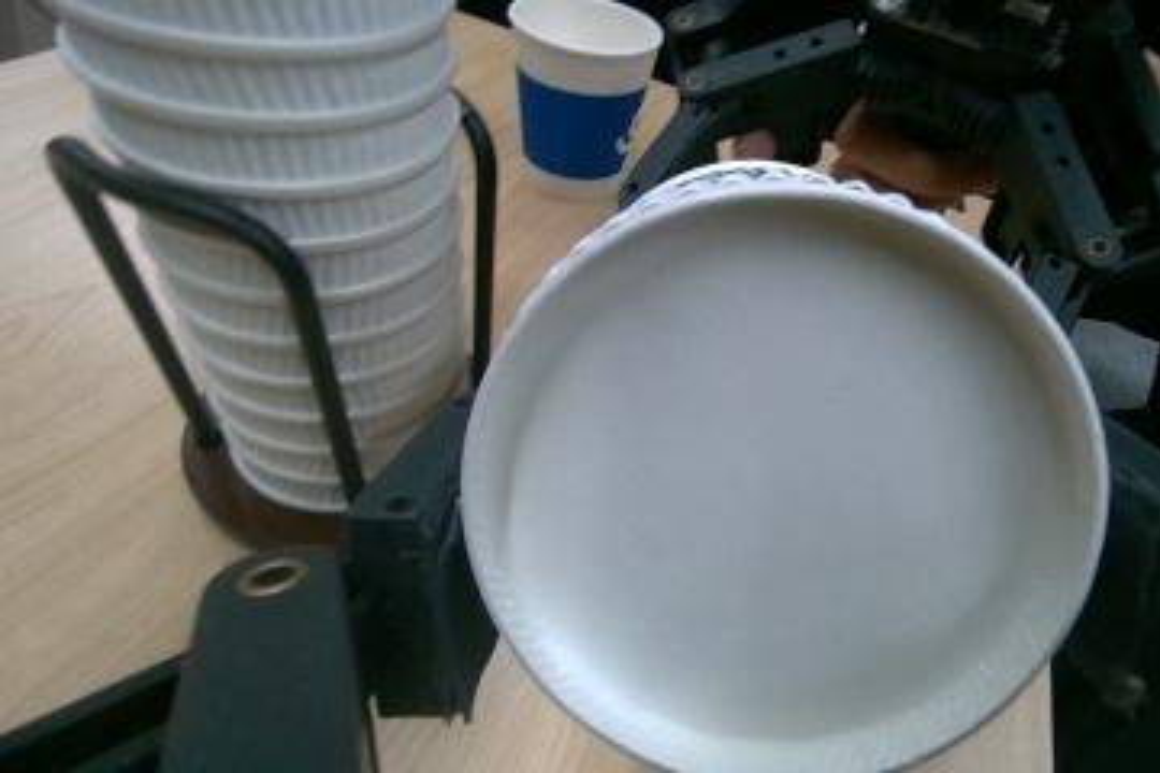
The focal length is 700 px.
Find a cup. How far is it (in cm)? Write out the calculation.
Location: (571, 75)
Opposite edges: (520, 99), (642, 99)
Size in pixels = 642 - 520 = 122 px
Real size: about 6.5 cm
Depth = focal length * real size / size in pixels = 700 * 6.5 / 122 = 37.3 cm
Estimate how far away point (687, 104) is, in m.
0.180
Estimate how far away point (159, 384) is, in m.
0.260
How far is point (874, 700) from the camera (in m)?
0.072
